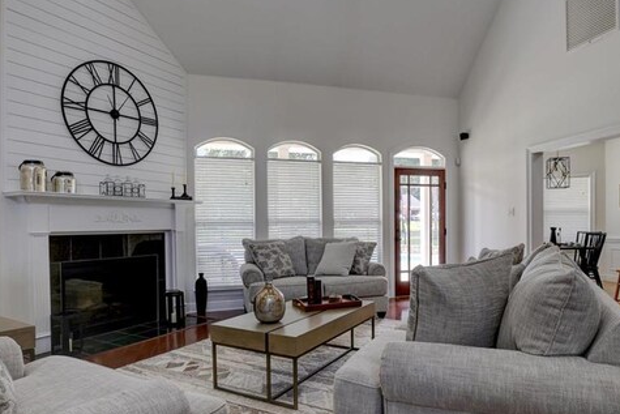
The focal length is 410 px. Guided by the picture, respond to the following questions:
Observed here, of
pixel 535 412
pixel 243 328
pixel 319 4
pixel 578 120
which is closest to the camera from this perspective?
pixel 535 412

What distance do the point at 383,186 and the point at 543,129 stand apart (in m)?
2.30

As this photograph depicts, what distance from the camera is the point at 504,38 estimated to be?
565cm

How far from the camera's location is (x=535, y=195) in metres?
5.12

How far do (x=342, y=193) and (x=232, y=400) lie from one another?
157 inches

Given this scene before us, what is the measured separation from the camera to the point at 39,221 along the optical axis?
3.81 m

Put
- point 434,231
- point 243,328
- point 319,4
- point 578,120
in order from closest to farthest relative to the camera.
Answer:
1. point 243,328
2. point 578,120
3. point 319,4
4. point 434,231

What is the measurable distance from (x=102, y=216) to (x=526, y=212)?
5.04 metres

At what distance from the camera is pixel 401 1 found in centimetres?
538

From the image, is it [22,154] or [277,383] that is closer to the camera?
[277,383]

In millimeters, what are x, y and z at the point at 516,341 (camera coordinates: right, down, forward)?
(857, 559, 1625)

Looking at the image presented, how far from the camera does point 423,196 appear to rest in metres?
6.57

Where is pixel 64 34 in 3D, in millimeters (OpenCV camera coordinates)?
(-2432, -1703, 4244)

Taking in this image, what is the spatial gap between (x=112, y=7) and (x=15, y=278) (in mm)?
3094

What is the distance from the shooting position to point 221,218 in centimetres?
572

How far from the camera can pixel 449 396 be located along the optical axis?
58.3 inches

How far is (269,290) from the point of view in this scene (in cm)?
288

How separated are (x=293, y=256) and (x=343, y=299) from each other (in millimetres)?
1981

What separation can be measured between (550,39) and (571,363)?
15.6ft

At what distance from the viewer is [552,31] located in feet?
16.0

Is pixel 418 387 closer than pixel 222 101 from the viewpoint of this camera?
Yes

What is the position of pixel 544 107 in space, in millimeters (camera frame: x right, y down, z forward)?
(2901, -1215, 4959)

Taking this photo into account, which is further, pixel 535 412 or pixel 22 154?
pixel 22 154
